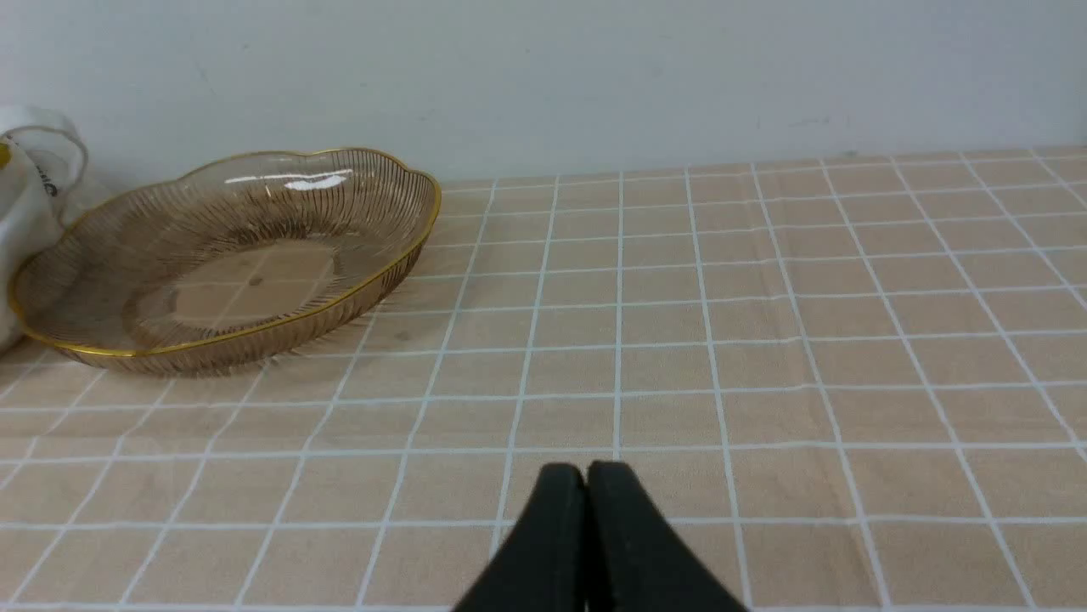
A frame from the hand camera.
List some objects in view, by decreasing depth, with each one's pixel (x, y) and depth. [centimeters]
brown glass bowl: [225, 264], 52.4 cm
white ceramic pitcher: [43, 156], 51.8 cm

